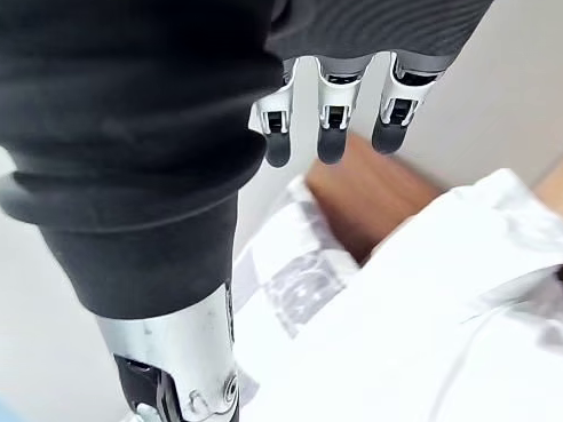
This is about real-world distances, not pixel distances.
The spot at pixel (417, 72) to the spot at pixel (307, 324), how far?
~18.8 in
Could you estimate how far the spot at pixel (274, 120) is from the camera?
~6.5 in
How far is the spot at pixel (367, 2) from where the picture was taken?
~2.7 in
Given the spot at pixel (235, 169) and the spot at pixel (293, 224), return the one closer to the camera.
the spot at pixel (235, 169)
